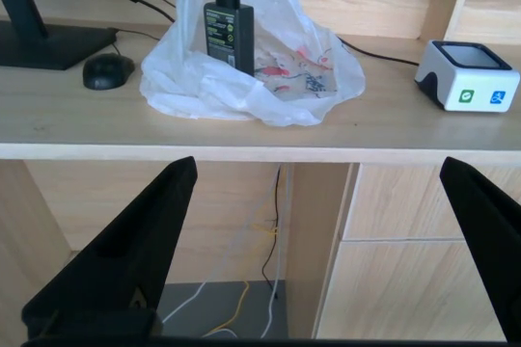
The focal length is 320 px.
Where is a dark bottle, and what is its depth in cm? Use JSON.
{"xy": [228, 15], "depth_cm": 40.6}
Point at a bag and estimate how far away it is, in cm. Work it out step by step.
Location: (310, 76)
Edges: (142, 63), (358, 63)
Apparent size = 358 - 142 = 216 px
Actual size: about 30.2 cm
Distance = focal length * actual size / apparent size = 320 * 30.2 / 216 = 44.7 cm
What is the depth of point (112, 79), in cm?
42.4
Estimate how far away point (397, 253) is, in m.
0.47
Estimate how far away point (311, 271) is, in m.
0.64
